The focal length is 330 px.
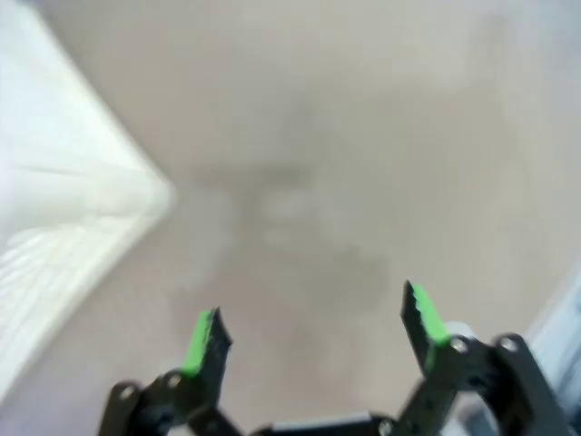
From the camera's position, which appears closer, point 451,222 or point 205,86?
point 205,86

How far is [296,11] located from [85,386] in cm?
35.2

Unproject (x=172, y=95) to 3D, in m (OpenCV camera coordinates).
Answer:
(-0.085, -0.092, 0.215)

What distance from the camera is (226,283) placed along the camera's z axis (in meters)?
0.227

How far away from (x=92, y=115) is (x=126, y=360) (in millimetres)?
190

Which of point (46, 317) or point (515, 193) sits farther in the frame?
point (515, 193)

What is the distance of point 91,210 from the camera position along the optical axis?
0.696 ft

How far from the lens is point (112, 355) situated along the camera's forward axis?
21.9 centimetres

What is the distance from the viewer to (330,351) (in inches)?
9.45

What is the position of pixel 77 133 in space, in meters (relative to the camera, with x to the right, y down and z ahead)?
(-0.162, -0.068, 0.207)

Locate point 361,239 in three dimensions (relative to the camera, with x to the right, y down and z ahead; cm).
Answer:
(5.1, 1.2, 23.6)

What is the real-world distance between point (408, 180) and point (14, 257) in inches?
12.89

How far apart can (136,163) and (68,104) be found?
8.2 cm

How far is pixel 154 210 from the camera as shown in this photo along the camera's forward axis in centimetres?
21.7

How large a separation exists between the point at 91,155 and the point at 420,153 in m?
0.249

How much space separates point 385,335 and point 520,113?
23.9 centimetres

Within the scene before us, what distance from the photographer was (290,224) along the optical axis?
22.9 centimetres

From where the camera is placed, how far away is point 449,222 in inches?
9.57

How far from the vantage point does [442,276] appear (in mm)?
246

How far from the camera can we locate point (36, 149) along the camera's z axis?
8.00 inches

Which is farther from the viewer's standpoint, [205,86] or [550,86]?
[550,86]
